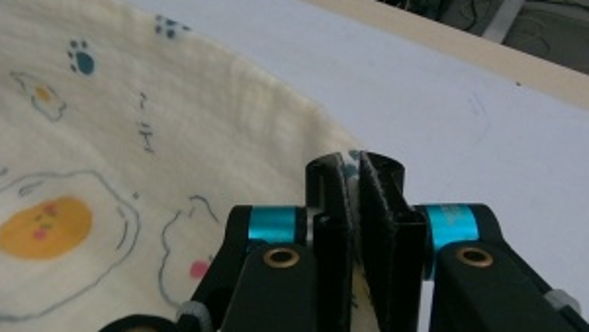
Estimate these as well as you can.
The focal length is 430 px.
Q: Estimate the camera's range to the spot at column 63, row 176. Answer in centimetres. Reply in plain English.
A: The distance between the lens and the spot at column 63, row 176 is 19.9 centimetres.
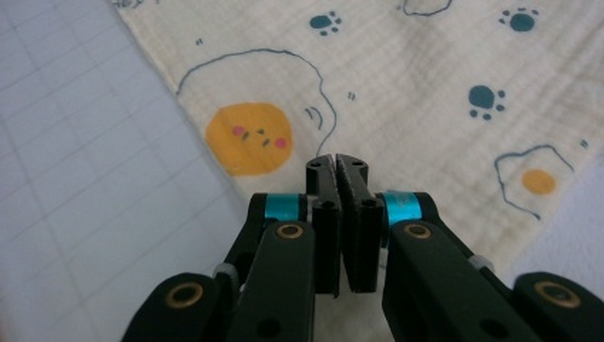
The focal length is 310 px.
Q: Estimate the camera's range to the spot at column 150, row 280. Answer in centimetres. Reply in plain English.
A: The distance between the lens and the spot at column 150, row 280 is 10.9 centimetres.
